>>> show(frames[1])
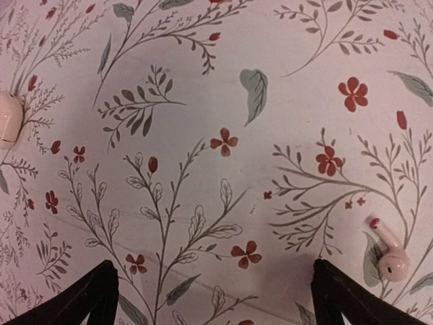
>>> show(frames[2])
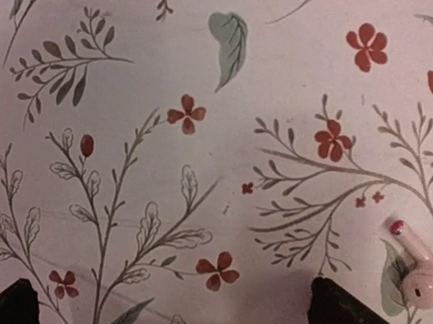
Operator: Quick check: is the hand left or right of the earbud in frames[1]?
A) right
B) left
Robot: B) left
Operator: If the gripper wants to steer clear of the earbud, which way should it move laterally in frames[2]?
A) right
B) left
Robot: B) left
